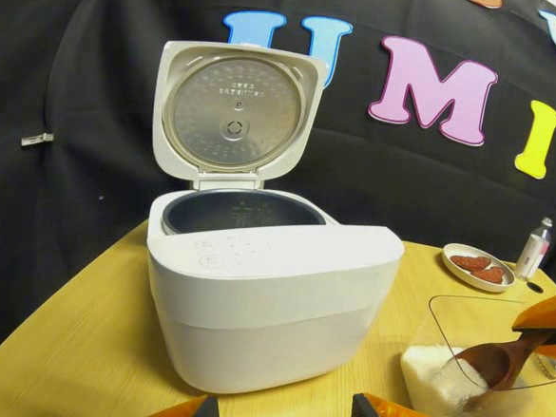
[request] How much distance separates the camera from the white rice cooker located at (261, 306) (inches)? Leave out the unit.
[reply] 8.0
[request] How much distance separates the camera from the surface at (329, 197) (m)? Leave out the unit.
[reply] 0.799
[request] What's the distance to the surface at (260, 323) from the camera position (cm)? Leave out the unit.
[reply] 21.0
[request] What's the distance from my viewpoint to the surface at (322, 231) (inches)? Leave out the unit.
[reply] 9.9
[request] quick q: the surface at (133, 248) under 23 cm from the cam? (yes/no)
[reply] no
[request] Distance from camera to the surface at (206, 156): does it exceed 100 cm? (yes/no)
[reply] no
